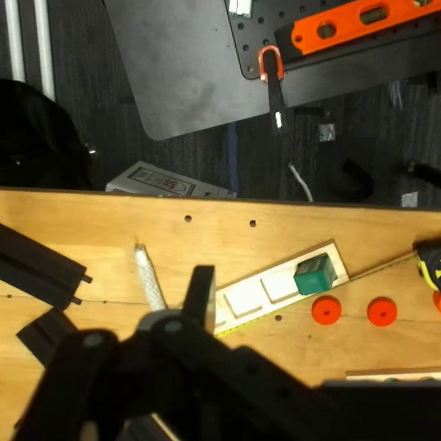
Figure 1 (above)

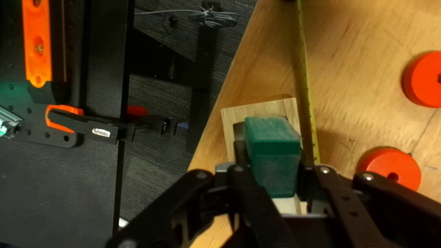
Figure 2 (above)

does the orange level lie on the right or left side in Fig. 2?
Left
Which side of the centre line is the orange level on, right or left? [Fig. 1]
Right
